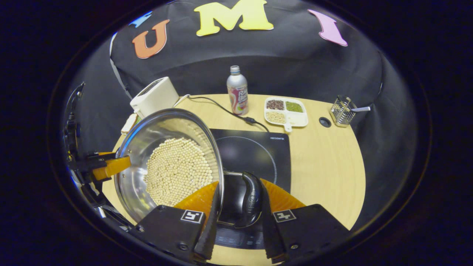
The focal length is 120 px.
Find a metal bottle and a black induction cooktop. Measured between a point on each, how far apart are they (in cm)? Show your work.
Metal bottle: at (237, 90), depth ≈ 33.9 cm
Black induction cooktop: at (255, 155), depth ≈ 27.4 cm
Gap in the image plane ≈ 21.3 cm
Depth gap = 33.9 − 27.4 = 6.5 cm
Total distance = √(gap in the image plane² + depth gap²) = √(21.3² + 6.5²) = 22.3 cm
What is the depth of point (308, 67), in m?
0.40
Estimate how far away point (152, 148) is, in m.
0.23
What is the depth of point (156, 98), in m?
0.41
